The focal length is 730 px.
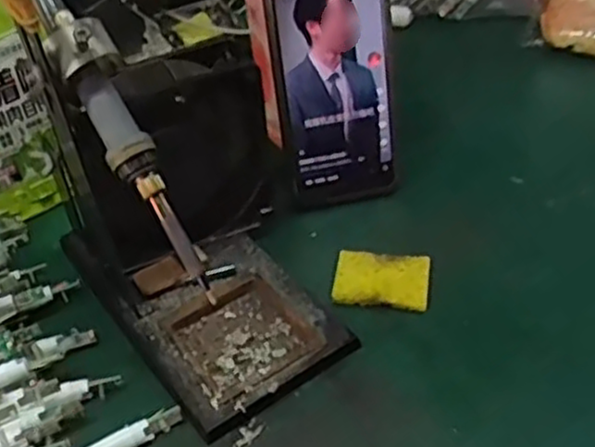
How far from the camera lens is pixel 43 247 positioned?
511 mm

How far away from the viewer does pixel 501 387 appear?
39.7 centimetres

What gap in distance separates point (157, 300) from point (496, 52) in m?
0.381

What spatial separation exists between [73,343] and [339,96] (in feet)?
0.754

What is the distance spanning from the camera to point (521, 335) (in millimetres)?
426

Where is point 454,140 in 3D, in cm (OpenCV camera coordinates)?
(11.6, -6.1, 55.7)

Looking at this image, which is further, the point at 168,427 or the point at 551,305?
the point at 551,305

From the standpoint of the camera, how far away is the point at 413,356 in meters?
0.416

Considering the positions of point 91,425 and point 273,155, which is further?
point 273,155

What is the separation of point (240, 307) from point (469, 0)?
39.4cm

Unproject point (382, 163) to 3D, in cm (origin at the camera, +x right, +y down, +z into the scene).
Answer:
(5.8, -4.1, 51.0)

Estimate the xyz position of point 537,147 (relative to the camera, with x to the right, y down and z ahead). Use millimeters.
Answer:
(180, -57, 573)

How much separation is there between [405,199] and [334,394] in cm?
16.4

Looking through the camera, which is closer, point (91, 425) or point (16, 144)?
point (91, 425)

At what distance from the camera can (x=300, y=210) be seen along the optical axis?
20.15 inches

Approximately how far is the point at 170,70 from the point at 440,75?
27.6 centimetres

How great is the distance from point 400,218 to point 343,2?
0.144 meters

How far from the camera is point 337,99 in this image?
1.596ft

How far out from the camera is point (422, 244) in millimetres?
478

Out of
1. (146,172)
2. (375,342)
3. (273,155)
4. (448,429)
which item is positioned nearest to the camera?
(146,172)

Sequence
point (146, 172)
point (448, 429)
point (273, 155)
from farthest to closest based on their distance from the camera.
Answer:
point (273, 155), point (448, 429), point (146, 172)

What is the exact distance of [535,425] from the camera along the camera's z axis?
1.244 ft

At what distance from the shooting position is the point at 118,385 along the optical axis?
15.99 inches
